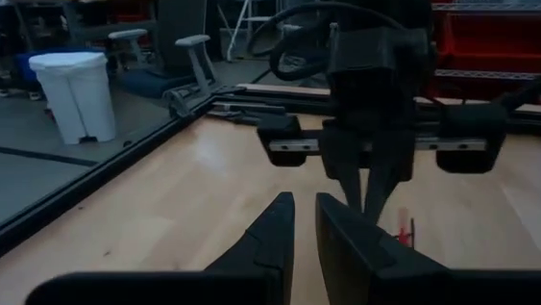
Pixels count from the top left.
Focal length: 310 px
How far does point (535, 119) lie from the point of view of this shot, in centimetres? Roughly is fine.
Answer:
52 cm
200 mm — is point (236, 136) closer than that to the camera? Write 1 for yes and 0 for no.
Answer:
0
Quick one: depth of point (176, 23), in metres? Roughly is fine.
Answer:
2.05 m
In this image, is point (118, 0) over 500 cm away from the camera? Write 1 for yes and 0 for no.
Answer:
0
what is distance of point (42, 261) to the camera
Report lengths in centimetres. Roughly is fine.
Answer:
28 cm
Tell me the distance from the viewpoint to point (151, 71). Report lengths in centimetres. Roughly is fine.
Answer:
210 cm
